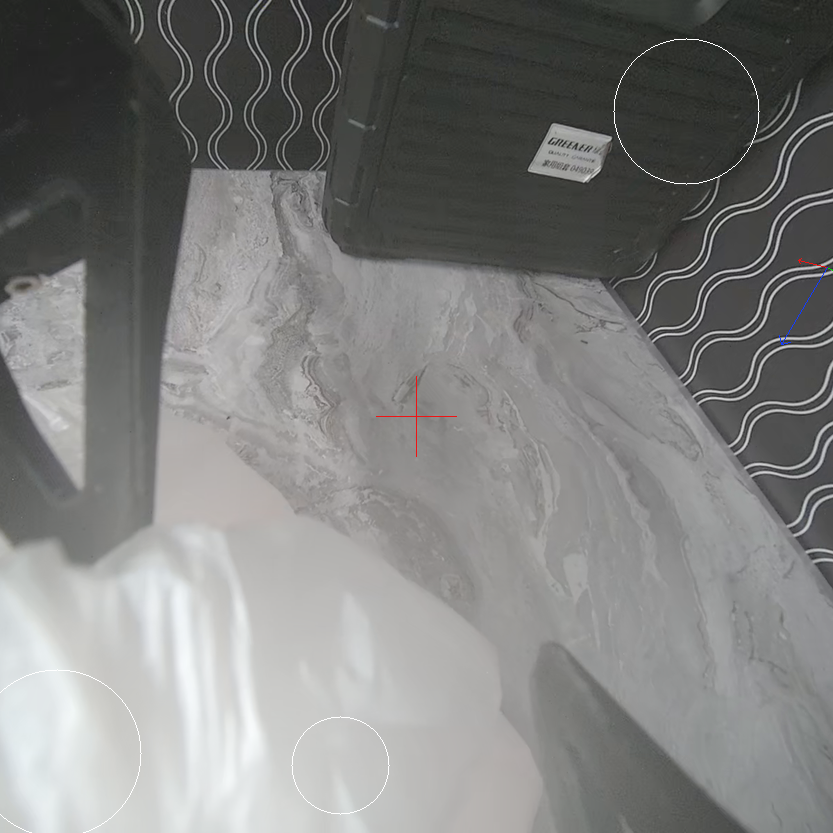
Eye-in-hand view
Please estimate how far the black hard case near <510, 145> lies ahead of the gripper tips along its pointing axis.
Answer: 38.4 cm
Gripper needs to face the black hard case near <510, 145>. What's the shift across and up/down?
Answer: 12.2 cm right and 9.8 cm up
